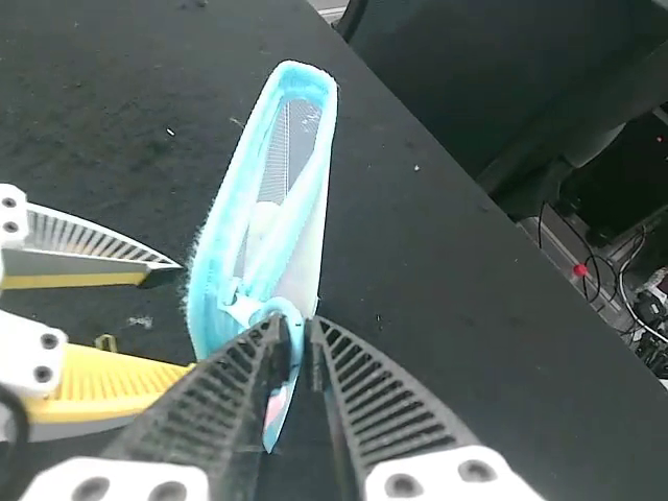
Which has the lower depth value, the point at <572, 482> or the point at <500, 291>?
the point at <572, 482>
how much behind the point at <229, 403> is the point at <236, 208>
4.6 centimeters
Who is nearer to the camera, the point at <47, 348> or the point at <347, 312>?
the point at <47, 348>
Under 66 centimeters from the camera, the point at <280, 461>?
yes
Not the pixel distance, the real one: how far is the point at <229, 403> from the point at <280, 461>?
23.7 centimeters
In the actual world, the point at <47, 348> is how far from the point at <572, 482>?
37.5 centimeters
